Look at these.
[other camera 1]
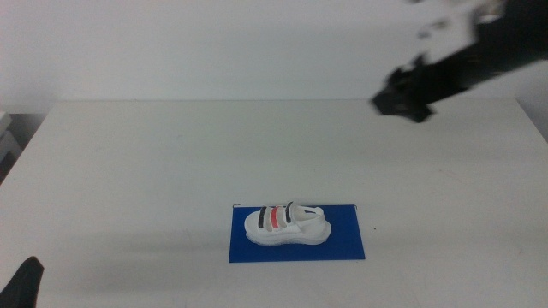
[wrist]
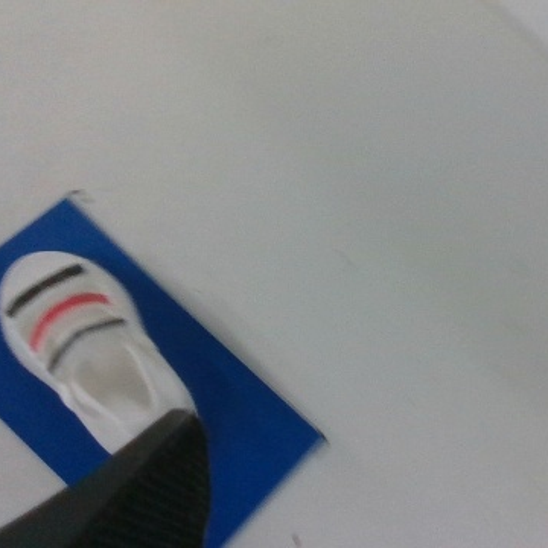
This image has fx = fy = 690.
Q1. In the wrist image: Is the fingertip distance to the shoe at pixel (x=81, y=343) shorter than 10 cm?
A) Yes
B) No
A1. B) No

